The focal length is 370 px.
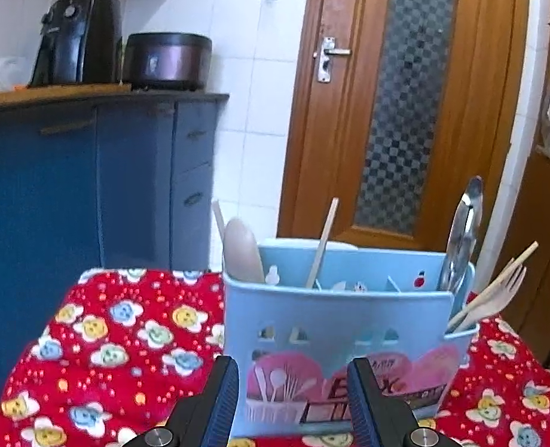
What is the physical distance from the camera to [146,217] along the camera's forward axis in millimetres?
1001

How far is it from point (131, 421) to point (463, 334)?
0.875 feet

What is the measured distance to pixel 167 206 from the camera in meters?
1.136

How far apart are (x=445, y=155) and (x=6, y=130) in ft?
4.541

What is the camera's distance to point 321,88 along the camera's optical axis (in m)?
1.321

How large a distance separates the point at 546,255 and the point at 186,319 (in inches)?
42.39

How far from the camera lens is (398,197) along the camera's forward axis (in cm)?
141.0

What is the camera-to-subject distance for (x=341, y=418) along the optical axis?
0.799 ft

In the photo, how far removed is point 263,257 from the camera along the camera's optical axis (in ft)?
0.853

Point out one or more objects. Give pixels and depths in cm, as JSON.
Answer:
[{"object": "wooden door", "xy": [414, 59], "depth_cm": 123.2}, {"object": "red flowered tablecloth", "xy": [112, 358], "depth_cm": 31.8}, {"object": "light blue utensil box", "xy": [339, 334], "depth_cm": 21.5}, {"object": "air fryer", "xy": [79, 38], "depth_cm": 77.6}]

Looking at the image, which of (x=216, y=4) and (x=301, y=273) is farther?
(x=216, y=4)

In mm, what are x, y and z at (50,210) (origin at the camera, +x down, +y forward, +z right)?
(-36, 598, -417)

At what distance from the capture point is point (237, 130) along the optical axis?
1.455m

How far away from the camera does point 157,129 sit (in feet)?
3.183

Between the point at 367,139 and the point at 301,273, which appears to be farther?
the point at 367,139

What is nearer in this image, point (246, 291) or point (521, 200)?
point (246, 291)

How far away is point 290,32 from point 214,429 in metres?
1.450

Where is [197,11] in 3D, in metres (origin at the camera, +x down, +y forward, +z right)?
(-0.879, 1.318, -0.323)
